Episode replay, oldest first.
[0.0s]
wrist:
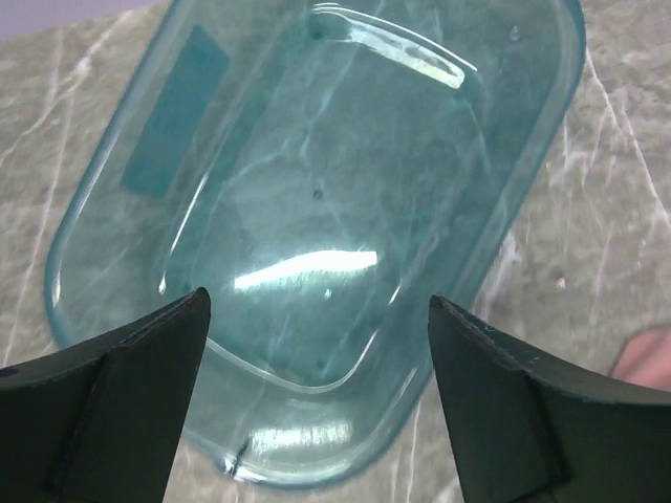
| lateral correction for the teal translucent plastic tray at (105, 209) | left 19 cm |
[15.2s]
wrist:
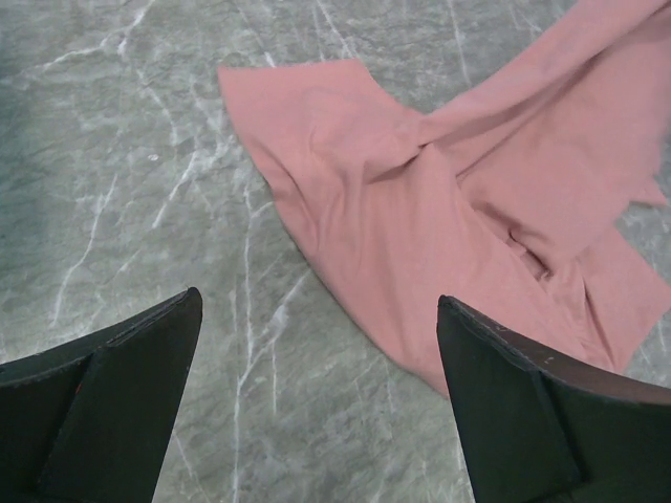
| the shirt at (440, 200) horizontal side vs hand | right |
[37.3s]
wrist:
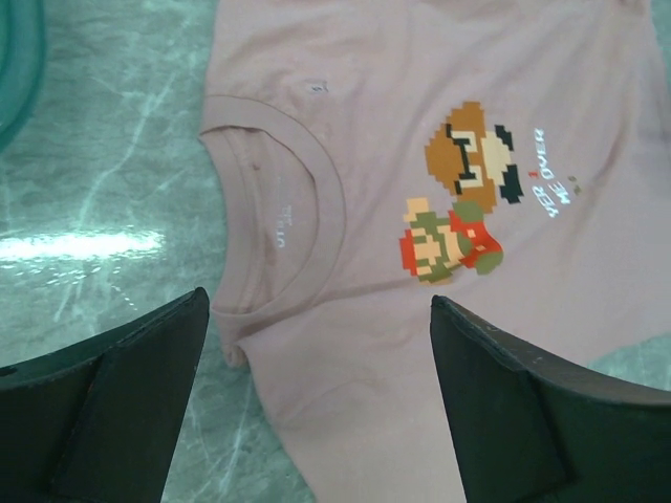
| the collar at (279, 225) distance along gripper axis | 14 cm |
